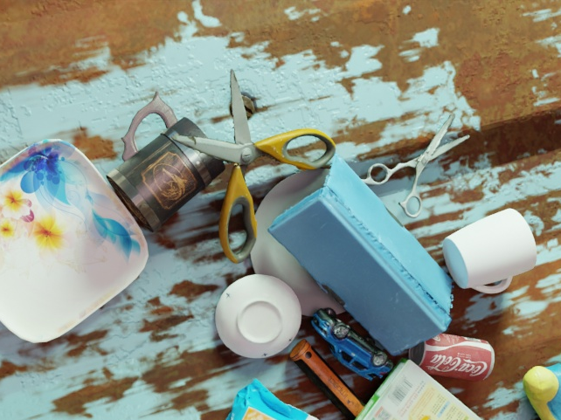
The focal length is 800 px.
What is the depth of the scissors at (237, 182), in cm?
89.4
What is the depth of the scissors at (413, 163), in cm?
98.4
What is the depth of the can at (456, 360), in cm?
101.2
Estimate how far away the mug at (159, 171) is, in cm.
88.1
